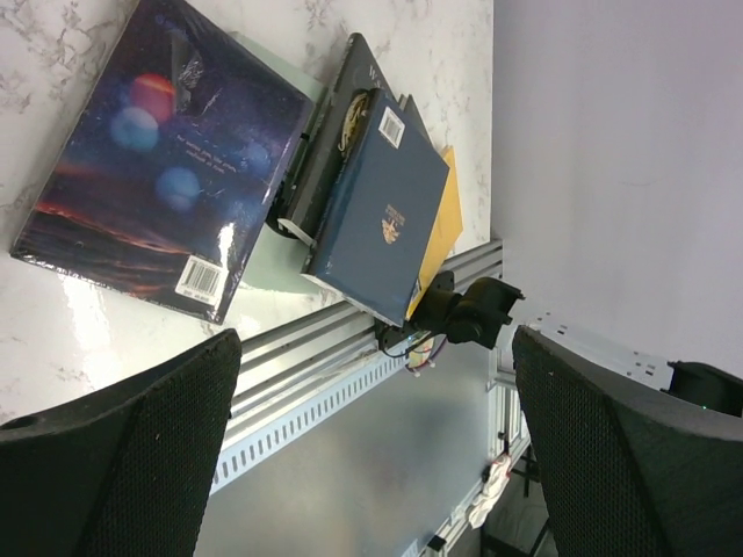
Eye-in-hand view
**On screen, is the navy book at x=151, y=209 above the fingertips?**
yes

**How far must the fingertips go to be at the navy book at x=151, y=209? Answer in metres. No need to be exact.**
approximately 0.26 m

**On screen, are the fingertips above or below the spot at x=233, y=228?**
below

